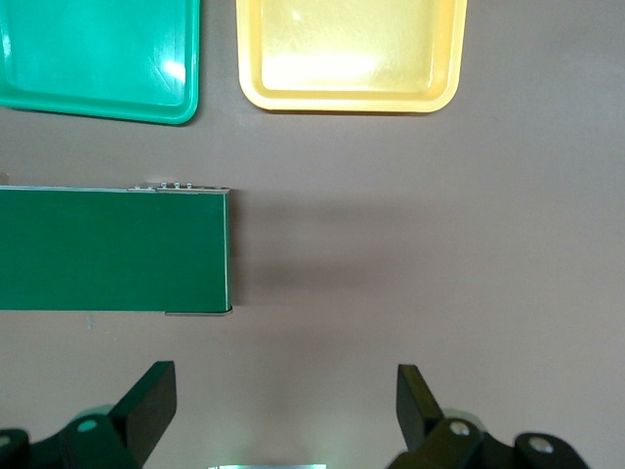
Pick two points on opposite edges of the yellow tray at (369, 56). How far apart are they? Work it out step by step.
True size ≈ 26.5 cm
Edge pixels: (238, 56), (460, 56)
Size in the image = 460 - 238 = 222 px
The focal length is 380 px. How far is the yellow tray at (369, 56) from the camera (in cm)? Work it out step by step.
Distance from the camera = focal length × true size / size in the image = 380 × 26.5 / 222 = 45.4 cm
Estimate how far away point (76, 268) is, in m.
0.45
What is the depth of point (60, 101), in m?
0.45
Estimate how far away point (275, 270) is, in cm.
53.5
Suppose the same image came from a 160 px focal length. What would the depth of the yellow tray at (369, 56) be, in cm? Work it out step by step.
Distance from the camera = focal length × true size / size in the image = 160 × 26.5 / 222 = 19.1 cm
